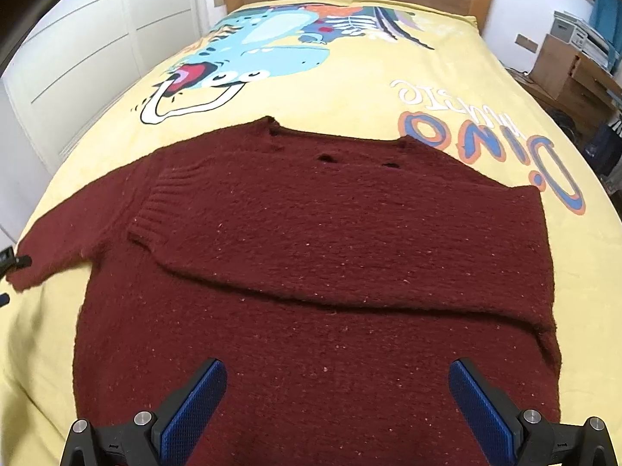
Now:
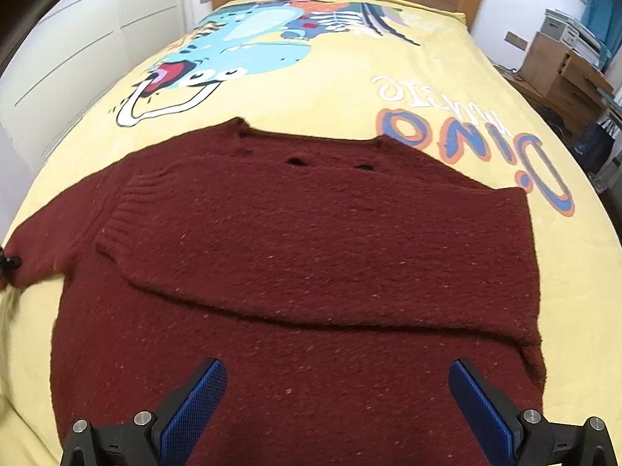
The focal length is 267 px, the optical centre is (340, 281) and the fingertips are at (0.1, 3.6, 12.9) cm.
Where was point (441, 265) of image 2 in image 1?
[463, 255]
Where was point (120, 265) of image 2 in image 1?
[154, 252]
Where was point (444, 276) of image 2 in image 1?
[466, 265]
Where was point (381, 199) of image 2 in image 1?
[408, 194]
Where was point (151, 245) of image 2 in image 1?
[186, 233]
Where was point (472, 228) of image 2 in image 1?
[490, 222]
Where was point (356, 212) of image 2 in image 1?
[385, 206]
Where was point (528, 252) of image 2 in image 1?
[542, 245]
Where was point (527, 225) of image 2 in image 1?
[541, 220]
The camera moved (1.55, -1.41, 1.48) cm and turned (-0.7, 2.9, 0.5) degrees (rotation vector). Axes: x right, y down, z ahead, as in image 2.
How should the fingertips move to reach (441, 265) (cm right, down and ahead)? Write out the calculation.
Same point in image 1: (463, 255)
Lens distortion: too large to triangulate
Estimated depth ≈ 20.8 cm
Right of the camera ≈ 8.3 cm
Down from the camera ≈ -1.3 cm
Offset = (right, down, depth) - fingertips = (8.3, -1.3, 20.8) - (0.1, 3.6, 12.9) = (8.2, -4.9, 7.9) cm
Would closing now pinch that exact spot? no
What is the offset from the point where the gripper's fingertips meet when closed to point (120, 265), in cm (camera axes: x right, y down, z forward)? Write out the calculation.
Same point in image 1: (154, 252)
Lens distortion: too large to triangulate
Estimated depth ≈ 19.0 cm
Right of the camera ≈ -21.0 cm
Down from the camera ≈ -1.6 cm
Offset = (right, down, depth) - fingertips = (-21.0, -1.6, 19.0) - (0.1, 3.6, 12.9) = (-21.1, -5.2, 6.1) cm
Would closing now pinch that exact spot? no
